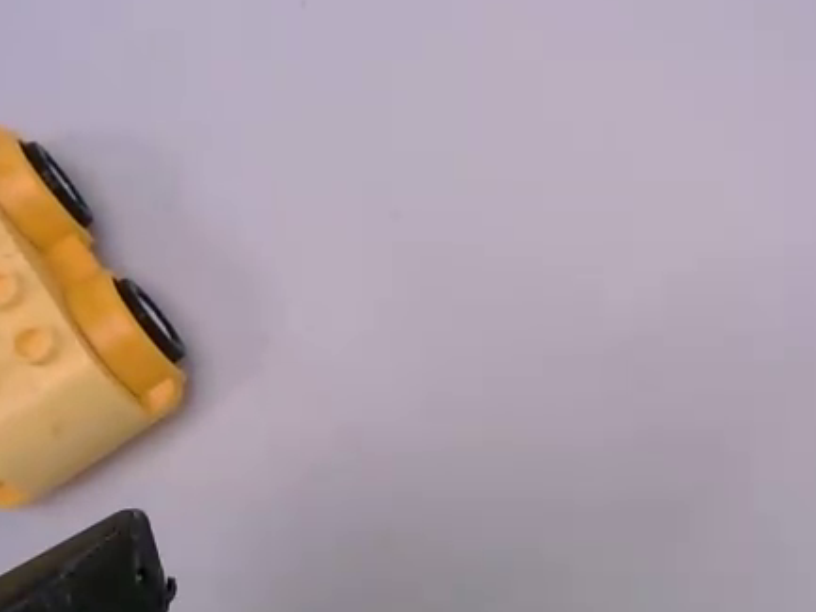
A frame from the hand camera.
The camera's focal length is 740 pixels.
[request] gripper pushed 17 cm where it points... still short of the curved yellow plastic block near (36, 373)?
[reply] no
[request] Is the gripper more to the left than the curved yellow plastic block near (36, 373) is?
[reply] no
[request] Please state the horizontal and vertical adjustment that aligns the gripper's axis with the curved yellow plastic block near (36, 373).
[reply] 11.3 cm left, 2.2 cm down
